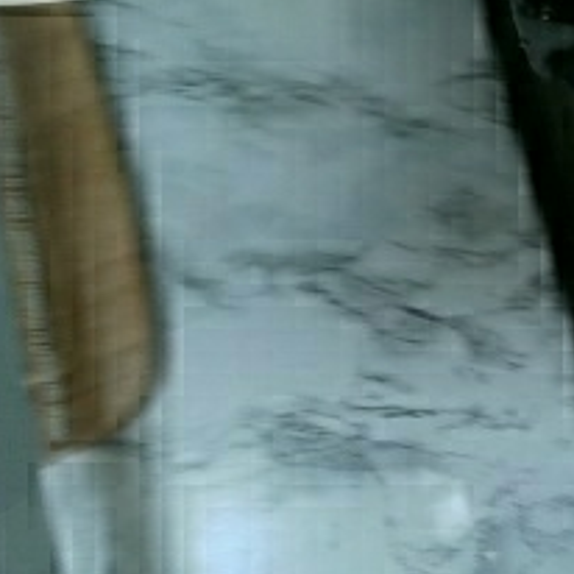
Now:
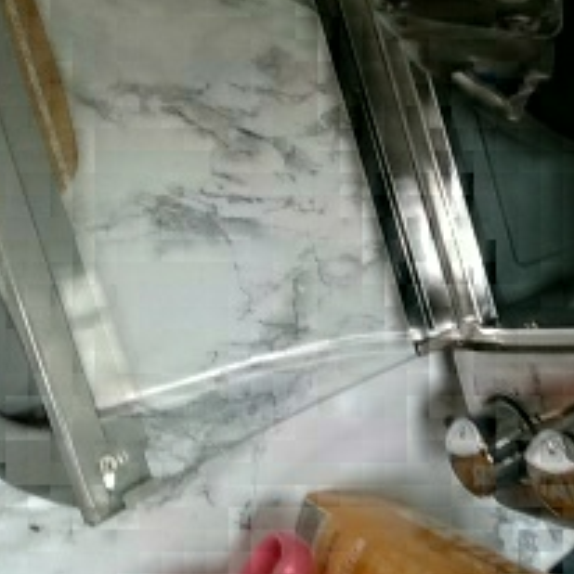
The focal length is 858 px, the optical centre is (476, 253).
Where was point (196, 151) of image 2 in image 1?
[340, 344]
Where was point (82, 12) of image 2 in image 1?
[196, 160]
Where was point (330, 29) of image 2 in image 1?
[527, 155]
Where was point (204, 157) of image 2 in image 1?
[351, 352]
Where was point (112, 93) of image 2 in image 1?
[228, 268]
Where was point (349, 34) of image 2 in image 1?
[557, 160]
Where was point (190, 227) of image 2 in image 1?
[324, 459]
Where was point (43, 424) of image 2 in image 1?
out of view
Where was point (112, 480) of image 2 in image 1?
out of view
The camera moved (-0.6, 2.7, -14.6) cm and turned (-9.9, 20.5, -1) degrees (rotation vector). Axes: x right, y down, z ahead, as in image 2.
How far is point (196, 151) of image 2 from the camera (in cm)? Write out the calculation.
In image 1: (340, 344)
Lens distortion: small
Without the rotation = (340, 344) rotated by (9.9, -20.5, 1) degrees = (-10, 190)
Parallax in x = -10 - 196 = -206 px
Pixels from centre = -10 - 476 = -486 px
Depth = (focal length * move right - pixels from centre * move ahead) / parallax = (858 * (-0.6) - (-486) * (-14.6)) / (-206) = (-514.8 - 7095.6) / (-206) = -7610.4 / (-206) = 36.9 cm
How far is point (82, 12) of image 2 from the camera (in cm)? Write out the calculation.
In image 1: (196, 160)
Lens distortion: small
Without the rotation = (196, 160) rotated by (9.9, -20.5, 1) degrees = (-227, -44)
Parallax in x = -227 - 82 = -309 px
Pixels from centre = -227 - 476 = -703 px
Depth = (focal length * move right - pixels from centre * move ahead) / parallax = (858 * (-0.6) - (-703) * (-14.6)) / (-309) = (-514.8 - 10263.8) / (-309) = -10778.6 / (-309) = 34.9 cm
